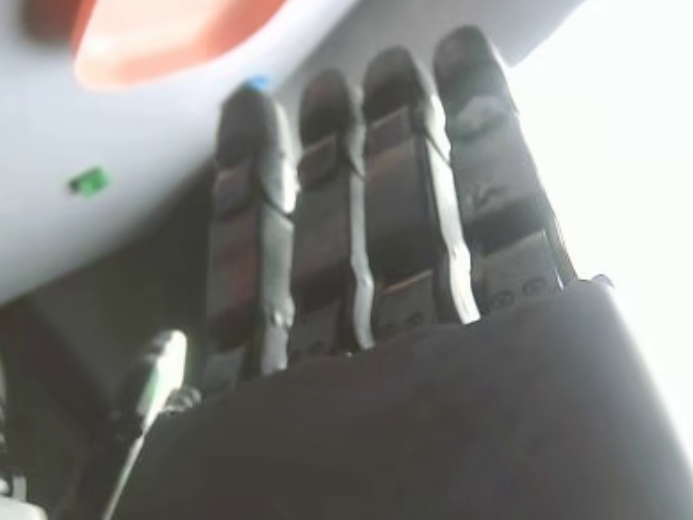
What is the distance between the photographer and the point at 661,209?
501 mm

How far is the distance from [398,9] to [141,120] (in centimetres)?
22.4

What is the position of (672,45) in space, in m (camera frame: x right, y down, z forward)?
(0.227, -0.150, 0.427)

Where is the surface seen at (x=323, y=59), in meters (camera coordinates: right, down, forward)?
(-0.022, -0.183, 0.538)

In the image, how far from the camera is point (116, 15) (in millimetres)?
285

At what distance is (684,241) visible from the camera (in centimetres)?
50.8

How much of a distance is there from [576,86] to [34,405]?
2.384ft

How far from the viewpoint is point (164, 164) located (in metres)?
0.579

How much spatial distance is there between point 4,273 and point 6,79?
376 millimetres

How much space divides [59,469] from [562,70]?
74.0 cm

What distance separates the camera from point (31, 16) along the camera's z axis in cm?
25.6

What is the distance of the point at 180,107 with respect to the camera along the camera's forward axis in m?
0.467

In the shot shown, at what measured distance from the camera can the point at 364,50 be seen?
520 mm

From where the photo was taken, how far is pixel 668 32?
42.3 centimetres

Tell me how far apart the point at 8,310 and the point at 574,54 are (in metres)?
0.723

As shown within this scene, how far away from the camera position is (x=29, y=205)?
0.465 metres

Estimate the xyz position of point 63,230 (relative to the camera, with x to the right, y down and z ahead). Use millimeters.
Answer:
(-289, -30, 580)

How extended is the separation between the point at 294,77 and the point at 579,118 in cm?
25.4
